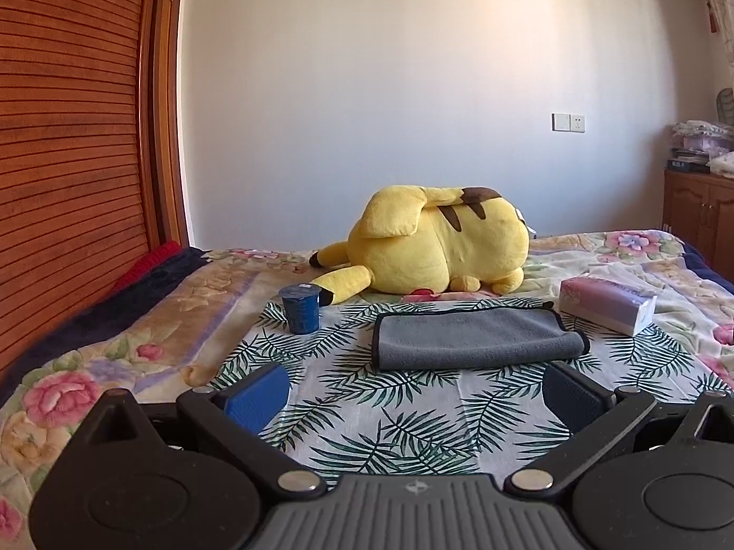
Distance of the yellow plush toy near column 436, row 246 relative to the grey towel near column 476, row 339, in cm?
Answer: 28.9 centimeters.
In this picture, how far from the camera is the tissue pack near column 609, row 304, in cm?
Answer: 58.0 centimeters.
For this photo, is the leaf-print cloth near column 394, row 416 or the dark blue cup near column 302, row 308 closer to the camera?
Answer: The leaf-print cloth.
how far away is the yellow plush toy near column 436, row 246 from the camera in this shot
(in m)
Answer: 0.801 meters.
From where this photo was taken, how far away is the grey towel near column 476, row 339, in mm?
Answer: 558 millimeters.
